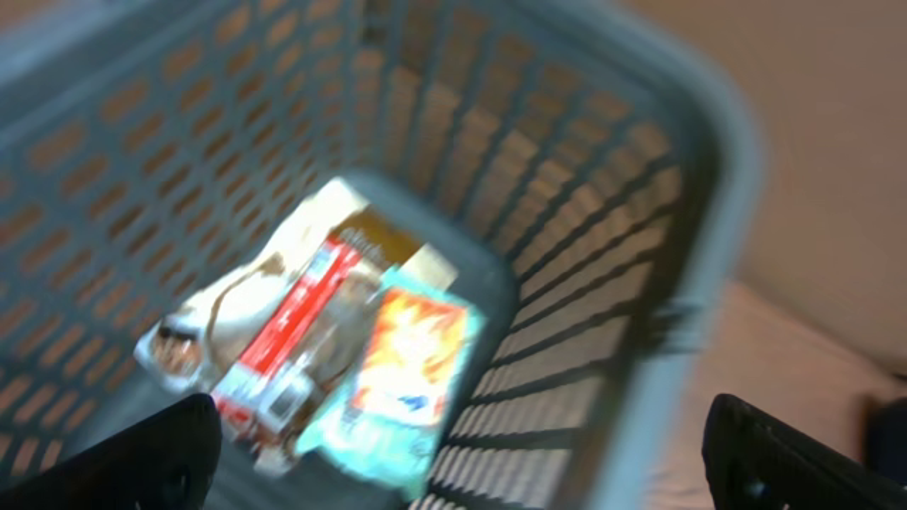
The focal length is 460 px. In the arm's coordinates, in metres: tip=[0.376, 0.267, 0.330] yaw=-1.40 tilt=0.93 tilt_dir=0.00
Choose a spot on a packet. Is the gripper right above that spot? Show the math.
Packet: at (376, 425)
Going straight down, the gripper lands at: (375, 460)
Offset right in the picture ~ -0.002 m
Offset up in the picture ~ 0.020 m
Picture right, in the arm's axes = (cos(yaw), sin(yaw)) = (cos(-1.40), sin(-1.40)) = (0.170, -0.985)
Picture up, in the arm's axes = (-sin(yaw), cos(yaw)) = (0.985, 0.170)
Move = offset right * picture right + offset up * picture up = -0.002 * (0.170, -0.985) + 0.020 * (0.985, 0.170) = (0.019, 0.005) m
New position = tip + move = (0.376, 0.267) + (0.019, 0.005) = (0.395, 0.272) m
Distance to move = sqrt(0.019**2 + 0.005**2) = 0.01965 m
Lined up (within 0.02 m)? 0.01965 < 0.02, so yes
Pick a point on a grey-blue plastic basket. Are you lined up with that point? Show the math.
Grey-blue plastic basket: at (527, 125)
Going straight down, the gripper lands at: (375, 460)
Offset right in the picture ~ 0.086 m
Offset up in the picture ~ 0.223 m
Picture right, in the arm's axes = (cos(yaw), sin(yaw)) = (cos(-1.40), sin(-1.40)) = (0.170, -0.985)
Picture up, in the arm's axes = (-sin(yaw), cos(yaw)) = (0.985, 0.170)
Move = offset right * picture right + offset up * picture up = 0.086 * (0.170, -0.985) + 0.223 * (0.985, 0.170) = (0.234, -0.047) m
New position = tip + move = (0.376, 0.267) + (0.234, -0.047) = (0.610, 0.220) m
Distance to move = sqrt(0.234**2 + (-0.047)**2) = 0.239 m
Lined up (within 0.02 m)? 0.239 >= 0.02, so no
